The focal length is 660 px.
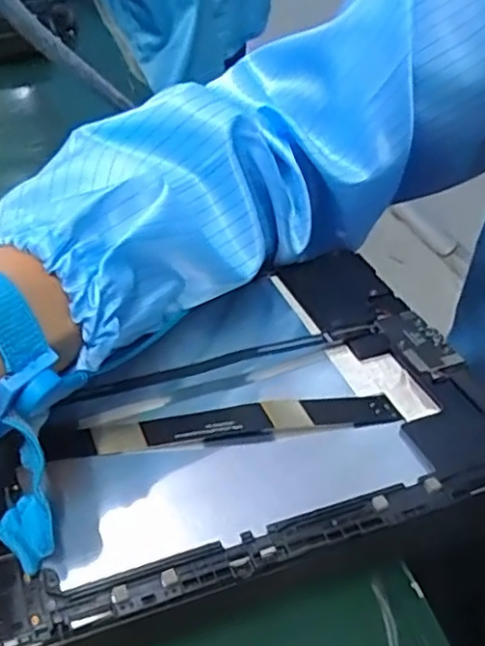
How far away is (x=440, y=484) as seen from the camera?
0.737 ft

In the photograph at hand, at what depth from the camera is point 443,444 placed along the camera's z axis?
0.784ft

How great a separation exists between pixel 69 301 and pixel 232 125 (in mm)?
101

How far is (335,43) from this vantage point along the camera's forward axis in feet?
0.967

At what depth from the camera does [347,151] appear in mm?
302

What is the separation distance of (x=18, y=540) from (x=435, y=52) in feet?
0.792

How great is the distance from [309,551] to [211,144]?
15.7 centimetres

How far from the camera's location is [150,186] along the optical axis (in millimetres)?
234

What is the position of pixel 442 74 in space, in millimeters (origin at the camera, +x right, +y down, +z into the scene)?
(79, -99, 280)

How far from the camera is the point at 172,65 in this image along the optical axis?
3.670 ft

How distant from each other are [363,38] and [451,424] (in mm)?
163

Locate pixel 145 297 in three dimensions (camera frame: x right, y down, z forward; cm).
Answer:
(-3.8, -0.9, 24.8)

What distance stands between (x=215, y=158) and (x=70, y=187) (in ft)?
0.195

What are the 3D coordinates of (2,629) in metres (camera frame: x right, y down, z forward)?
(-0.069, 0.087, 0.178)

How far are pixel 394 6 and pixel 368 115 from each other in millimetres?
41

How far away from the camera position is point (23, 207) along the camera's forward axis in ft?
0.807

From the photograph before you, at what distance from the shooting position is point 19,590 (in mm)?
187

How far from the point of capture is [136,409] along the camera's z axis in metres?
0.260
